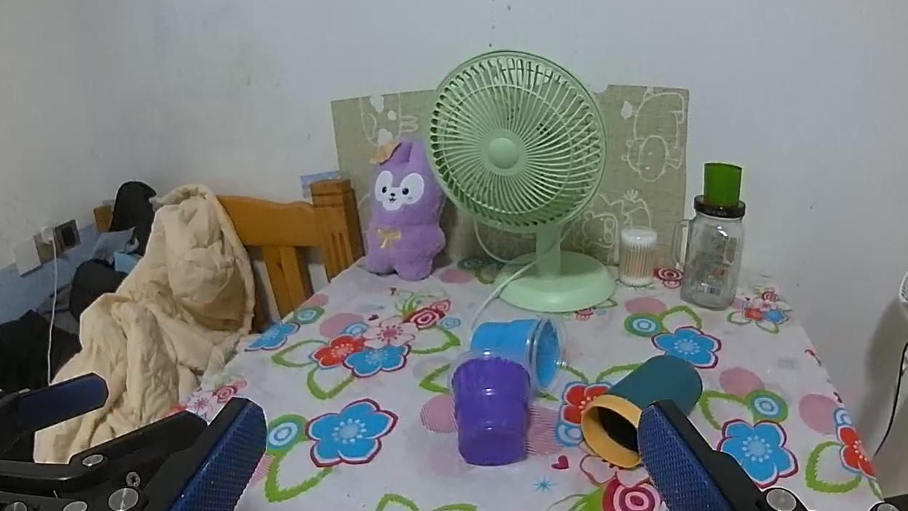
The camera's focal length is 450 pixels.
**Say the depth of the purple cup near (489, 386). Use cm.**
35.5

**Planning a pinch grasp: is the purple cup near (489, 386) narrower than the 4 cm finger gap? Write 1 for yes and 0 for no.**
0

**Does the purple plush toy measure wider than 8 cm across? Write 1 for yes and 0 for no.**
1

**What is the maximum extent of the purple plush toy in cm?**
21.9

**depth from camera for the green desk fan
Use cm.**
46.8

